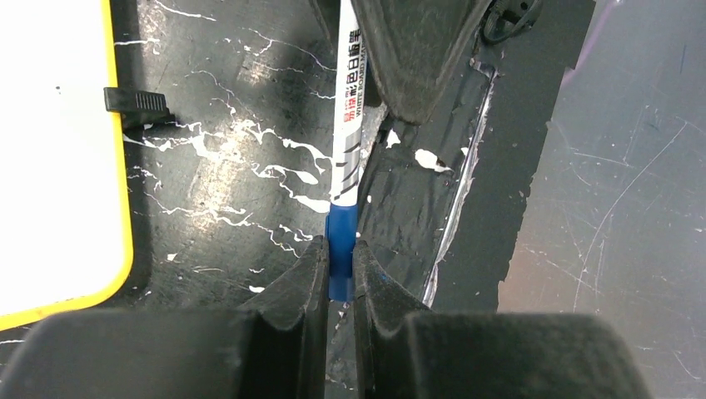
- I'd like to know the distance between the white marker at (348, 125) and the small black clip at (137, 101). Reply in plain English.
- About 14.1 cm.
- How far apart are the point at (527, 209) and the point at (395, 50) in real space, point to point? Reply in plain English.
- My estimate is 22.0 cm.
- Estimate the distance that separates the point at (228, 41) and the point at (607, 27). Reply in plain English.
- ~30.4 cm
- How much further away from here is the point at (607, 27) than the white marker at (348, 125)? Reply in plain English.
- The gap is 17.0 cm.
